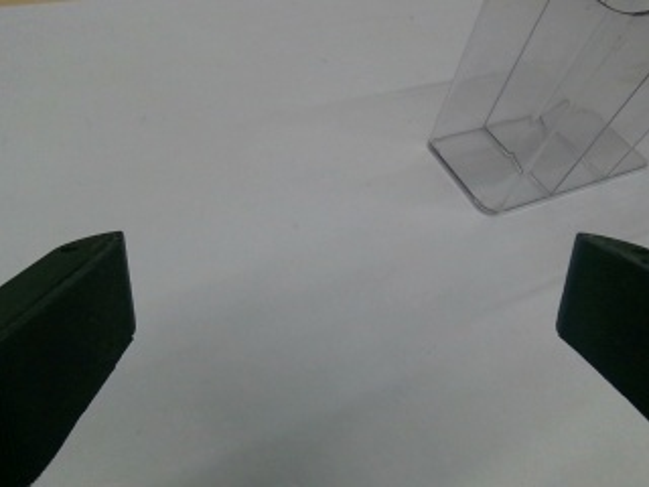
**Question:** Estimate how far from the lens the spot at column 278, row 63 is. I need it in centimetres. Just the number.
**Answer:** 27.9

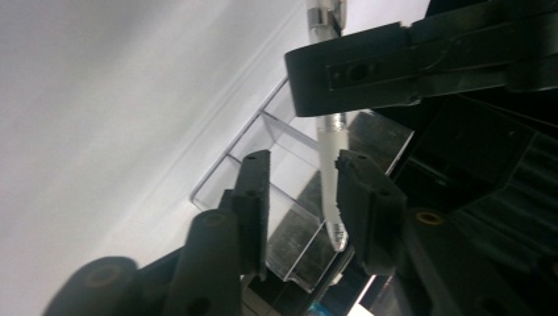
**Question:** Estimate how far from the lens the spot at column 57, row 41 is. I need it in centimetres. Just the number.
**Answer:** 9.2

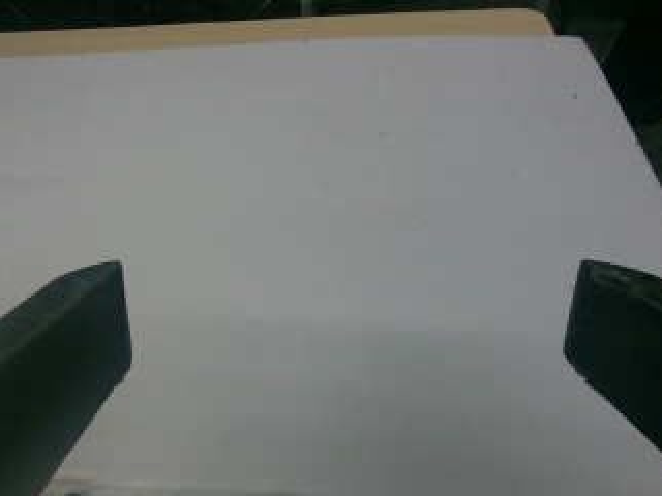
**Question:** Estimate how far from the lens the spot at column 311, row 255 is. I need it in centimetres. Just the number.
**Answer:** 21.7

